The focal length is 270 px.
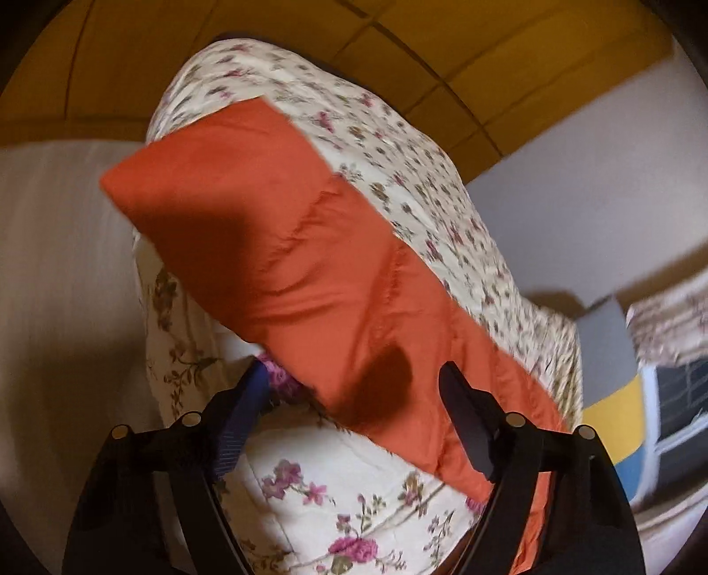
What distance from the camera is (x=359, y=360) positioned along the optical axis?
0.433 ft

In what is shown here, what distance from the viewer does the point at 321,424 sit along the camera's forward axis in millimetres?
118

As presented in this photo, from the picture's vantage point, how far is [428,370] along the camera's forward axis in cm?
15.4

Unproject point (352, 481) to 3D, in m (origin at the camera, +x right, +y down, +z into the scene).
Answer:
(-0.001, 0.093, 0.114)

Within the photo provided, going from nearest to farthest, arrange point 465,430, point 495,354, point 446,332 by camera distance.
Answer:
point 465,430
point 446,332
point 495,354

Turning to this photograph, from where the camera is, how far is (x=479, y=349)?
0.705ft

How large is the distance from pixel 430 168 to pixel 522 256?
1153mm

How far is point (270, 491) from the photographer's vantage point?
89 mm

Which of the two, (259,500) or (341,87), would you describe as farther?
(341,87)

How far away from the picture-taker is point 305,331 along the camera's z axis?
118 millimetres

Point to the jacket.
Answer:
(283, 248)

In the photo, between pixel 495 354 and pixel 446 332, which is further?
pixel 495 354

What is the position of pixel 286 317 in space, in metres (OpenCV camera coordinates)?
(-0.029, 0.009, 0.115)

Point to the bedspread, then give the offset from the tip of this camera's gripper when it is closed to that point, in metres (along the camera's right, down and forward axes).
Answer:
[310,482], offset (-0.020, 0.051, -0.028)

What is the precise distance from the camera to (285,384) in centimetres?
11.6

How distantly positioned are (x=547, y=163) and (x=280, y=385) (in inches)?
67.09

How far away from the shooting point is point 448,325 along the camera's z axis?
0.196 m

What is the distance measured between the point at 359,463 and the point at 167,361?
107mm

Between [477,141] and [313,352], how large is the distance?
1.429 metres
